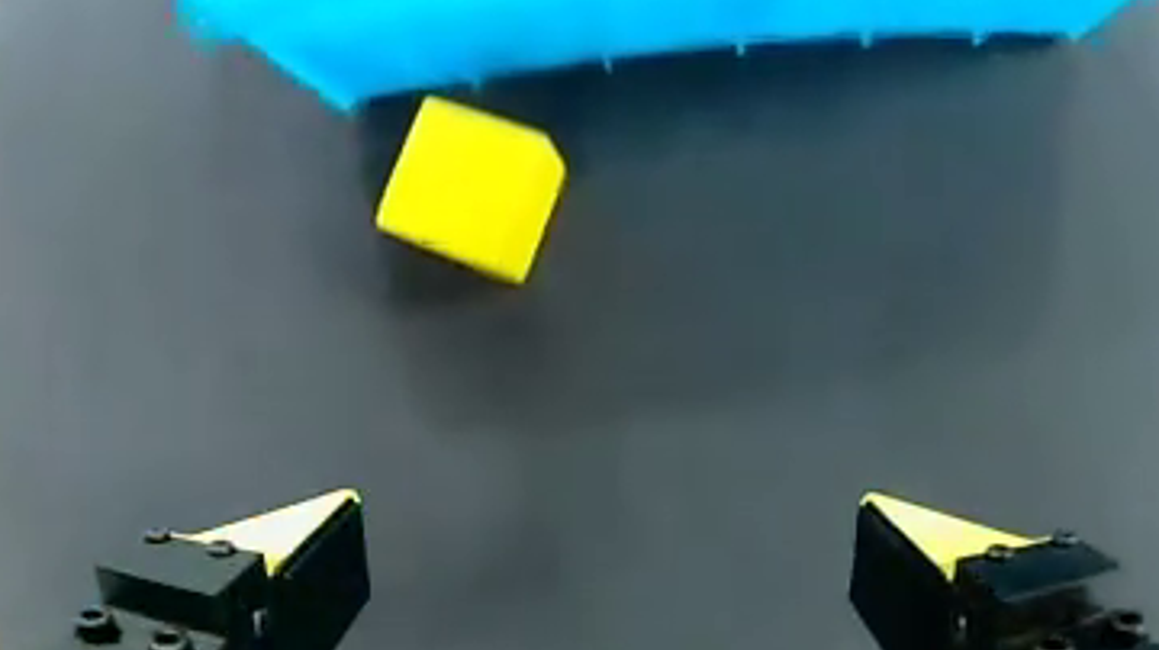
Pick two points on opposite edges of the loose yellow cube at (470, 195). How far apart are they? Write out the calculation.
True size ≈ 3.3 cm
Opposite edges: (447, 259), (500, 118)
Size in the image = √((500 − 447)² + (259 − 118)²) = 151 px
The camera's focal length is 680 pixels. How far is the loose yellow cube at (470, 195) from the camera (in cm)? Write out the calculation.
Distance from the camera = focal length × true size / size in the image = 680 × 3.3 / 151 = 14.9 cm
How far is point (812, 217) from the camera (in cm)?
16.5
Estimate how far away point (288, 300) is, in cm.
17.3
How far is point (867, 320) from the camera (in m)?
0.161
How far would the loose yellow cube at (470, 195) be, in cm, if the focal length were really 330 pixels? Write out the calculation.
Distance from the camera = focal length × true size / size in the image = 330 × 3.3 / 151 = 7.2 cm
